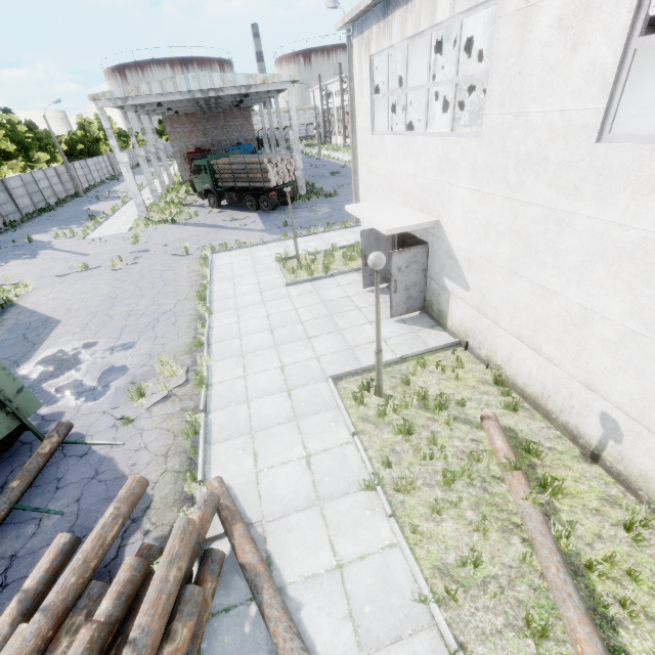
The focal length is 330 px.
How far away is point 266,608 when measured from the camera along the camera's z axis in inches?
168

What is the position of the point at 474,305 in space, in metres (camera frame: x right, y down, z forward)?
(3.58, -0.54, 7.99)

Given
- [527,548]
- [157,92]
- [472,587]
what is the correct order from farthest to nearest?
[157,92], [527,548], [472,587]

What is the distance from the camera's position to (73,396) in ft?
28.8

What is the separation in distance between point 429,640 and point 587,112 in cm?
732

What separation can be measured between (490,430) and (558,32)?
6383mm

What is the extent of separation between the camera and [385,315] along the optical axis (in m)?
10.6

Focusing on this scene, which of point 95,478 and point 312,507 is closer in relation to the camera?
point 312,507

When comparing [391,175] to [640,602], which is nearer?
[640,602]

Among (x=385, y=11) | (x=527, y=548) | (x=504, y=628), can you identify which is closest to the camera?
(x=504, y=628)

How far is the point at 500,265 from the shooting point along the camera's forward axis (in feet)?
22.4

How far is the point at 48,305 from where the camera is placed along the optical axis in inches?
554

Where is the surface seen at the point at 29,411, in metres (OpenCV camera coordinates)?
(-6.68, 1.89, 7.33)

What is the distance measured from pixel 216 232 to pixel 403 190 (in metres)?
14.8

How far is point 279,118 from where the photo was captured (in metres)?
31.1

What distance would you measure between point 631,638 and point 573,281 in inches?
186

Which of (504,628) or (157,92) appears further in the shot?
(157,92)

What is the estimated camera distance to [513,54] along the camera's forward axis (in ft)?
17.9

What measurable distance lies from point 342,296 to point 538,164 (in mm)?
7385

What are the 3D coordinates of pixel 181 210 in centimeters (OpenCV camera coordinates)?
(-1206, -969, 2708)

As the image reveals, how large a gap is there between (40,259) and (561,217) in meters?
26.2

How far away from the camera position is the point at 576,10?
14.5 ft

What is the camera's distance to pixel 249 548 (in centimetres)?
489
